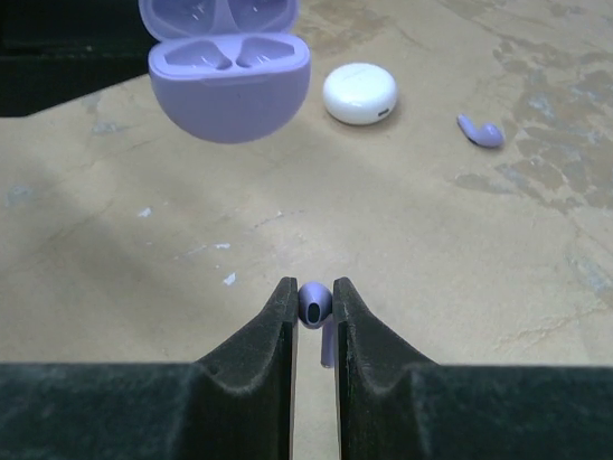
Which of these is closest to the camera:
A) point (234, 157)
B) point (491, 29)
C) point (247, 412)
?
point (247, 412)

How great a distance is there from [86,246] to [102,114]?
0.115 meters

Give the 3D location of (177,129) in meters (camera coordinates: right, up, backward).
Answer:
(-0.087, 0.068, -0.300)

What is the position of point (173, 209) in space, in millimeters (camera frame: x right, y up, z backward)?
(-77, 12, -259)

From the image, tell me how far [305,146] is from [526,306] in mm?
159

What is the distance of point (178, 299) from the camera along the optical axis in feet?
0.733

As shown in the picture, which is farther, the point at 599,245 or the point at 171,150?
the point at 171,150

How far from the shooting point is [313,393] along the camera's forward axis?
192 millimetres

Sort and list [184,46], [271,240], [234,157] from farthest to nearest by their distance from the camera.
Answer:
[234,157]
[271,240]
[184,46]

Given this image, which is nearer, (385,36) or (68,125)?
(68,125)

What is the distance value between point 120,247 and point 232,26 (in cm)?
15.0

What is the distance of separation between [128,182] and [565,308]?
0.254 meters

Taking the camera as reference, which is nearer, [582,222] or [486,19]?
[582,222]

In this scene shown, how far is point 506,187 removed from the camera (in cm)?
25.4

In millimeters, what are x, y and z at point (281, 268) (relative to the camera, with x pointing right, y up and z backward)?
(-13, -20, -231)

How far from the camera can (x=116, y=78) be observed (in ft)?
0.484

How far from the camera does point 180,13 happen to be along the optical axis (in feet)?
0.445

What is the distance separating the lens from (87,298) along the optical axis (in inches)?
8.95

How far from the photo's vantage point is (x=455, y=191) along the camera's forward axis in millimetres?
254

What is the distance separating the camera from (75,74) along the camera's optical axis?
0.142 meters

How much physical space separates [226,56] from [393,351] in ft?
0.327

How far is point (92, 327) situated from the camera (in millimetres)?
218

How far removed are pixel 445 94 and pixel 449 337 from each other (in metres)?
0.181
